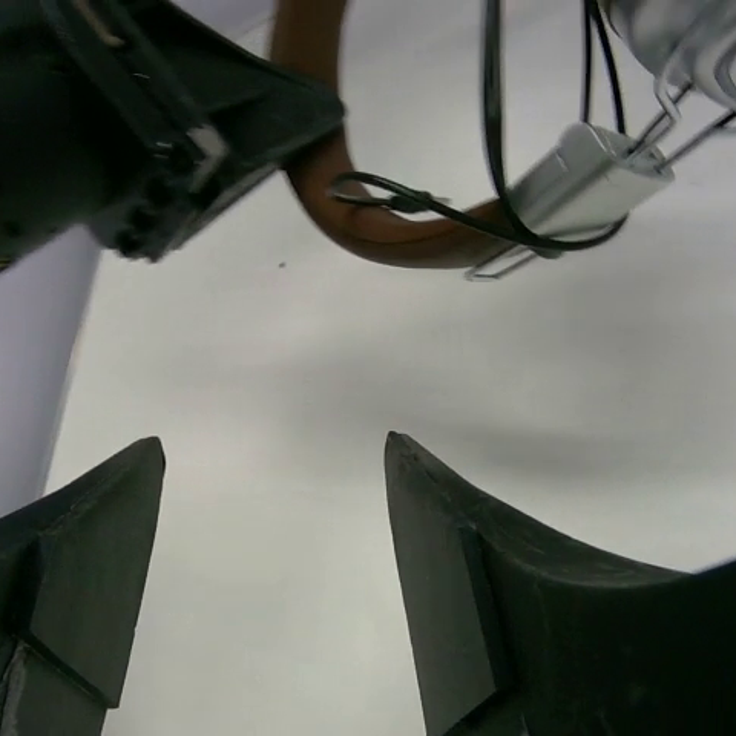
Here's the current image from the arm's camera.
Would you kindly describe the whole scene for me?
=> Two dark gripper fingers stand open at the bottom of the view, over a plain white surface. Above them, another dark gripper-like part at the upper left meets a curved brown band, which looks like a headphone headband. The band joins a silver piece with metal rods leading to a rounded silver part at the upper right, and thin black cables hang around it.
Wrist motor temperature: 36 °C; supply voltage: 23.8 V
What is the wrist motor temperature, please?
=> 36 °C
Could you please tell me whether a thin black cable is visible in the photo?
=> Yes, it is.
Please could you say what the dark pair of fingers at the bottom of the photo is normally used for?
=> They are normally used for grasping and holding objects.
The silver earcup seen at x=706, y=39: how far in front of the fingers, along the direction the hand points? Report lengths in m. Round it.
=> 0.05
